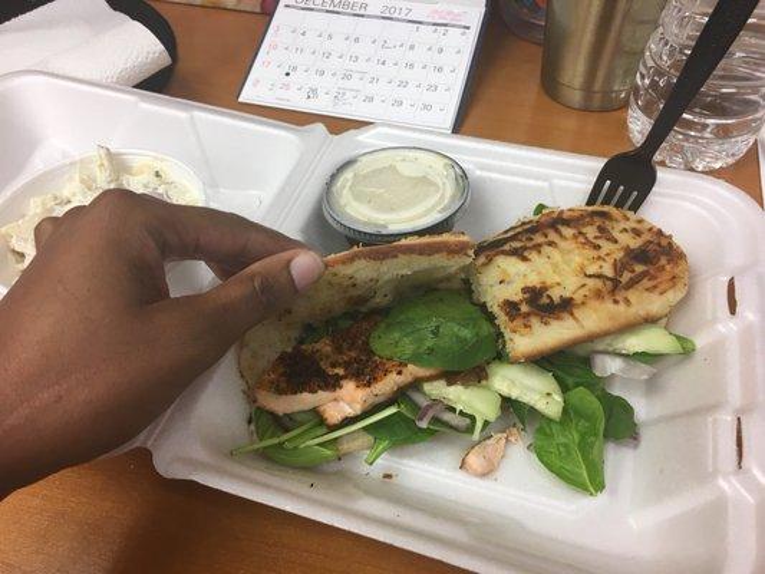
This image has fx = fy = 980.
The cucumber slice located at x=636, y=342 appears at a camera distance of 41.0 centimetres.
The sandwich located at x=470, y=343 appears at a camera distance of 39.2 centimetres.
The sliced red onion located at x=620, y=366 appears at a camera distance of 41.7 centimetres.
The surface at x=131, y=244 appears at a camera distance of 35.6 centimetres.
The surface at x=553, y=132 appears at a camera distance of 55.4 centimetres.
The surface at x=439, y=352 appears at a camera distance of 38.9 centimetres.
